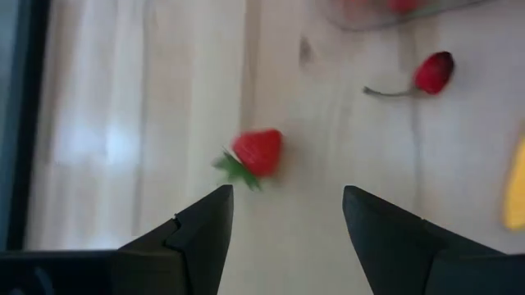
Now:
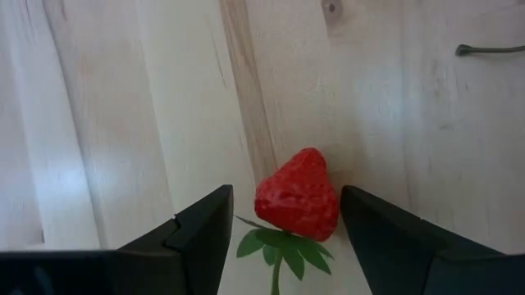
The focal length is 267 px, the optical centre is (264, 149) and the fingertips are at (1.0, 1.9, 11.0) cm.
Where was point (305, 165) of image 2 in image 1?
[268, 137]
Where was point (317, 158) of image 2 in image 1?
[276, 135]
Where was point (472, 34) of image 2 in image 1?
[376, 82]
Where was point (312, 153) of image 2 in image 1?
[274, 132]
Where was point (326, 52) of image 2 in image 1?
[296, 75]
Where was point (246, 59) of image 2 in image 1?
[251, 73]
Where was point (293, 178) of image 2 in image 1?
[259, 142]
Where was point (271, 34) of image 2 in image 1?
[269, 59]
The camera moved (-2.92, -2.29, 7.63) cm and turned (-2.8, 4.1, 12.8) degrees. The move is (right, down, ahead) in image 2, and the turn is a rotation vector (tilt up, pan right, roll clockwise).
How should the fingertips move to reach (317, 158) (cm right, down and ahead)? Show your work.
In image 1: (276, 135)
Lens distortion: small
Corrected for the turn = (276, 135) rotated by (2.8, -4.1, -12.8) degrees = (252, 122)
Shift in x = 252 − 317 = -65 px
Pixels from centre = 252 − 264 = -12 px
Depth = (focal length × move right − pixels from centre × move ahead) ÷ shift = (267 × (-2.92) − (-12) × 7.63) ÷ (-65) = (-779.64 − (-91.56)) ÷ (-65) = -688.08 ÷ (-65) = 10.6 cm
Right of the camera = (x − centre x) × depth ÷ focal length = (317 − 264) × 10.6 ÷ 267 = 2.1 cm
Down from the camera = (y − centre y) × depth ÷ focal length = (158 − 149) × 10.6 ÷ 267 = 0.4 cm
From the fingertips = (right, down, depth) − fingertips = (2.1, 0.4, 10.6) − (1.0, 1.9, 11.0) = (1.1, -1.5, -0.4) cm
Would the fingertips close on that exact spot? maybe
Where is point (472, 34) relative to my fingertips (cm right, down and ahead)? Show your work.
In image 1: (376, 82)
Lens distortion: small
Corrected for the turn = (376, 82) rotated by (2.8, -4.1, -12.8) degrees = (337, 49)
Shift in x = 337 − 472 = -135 px
Pixels from centre = 337 − 264 = 73 px
Depth = (focal length × move right − pixels from centre × move ahead) ÷ shift = (267 × (-2.92) − 73 × 7.63) ÷ (-135) = (-779.64 − 556.99) ÷ (-135) = -1336.63 ÷ (-135) = 9.9 cm
Right of the camera ≈ 7.9 cm
Down from the camera ≈ -4.4 cm
From the fingertips = (right, down, depth) − fingertips = (7.9, -4.4, 9.9) − (1.0, 1.9, 11.0) = (6.9, -6.3, -1.1) cm
Would the fingertips close on that exact spot? no
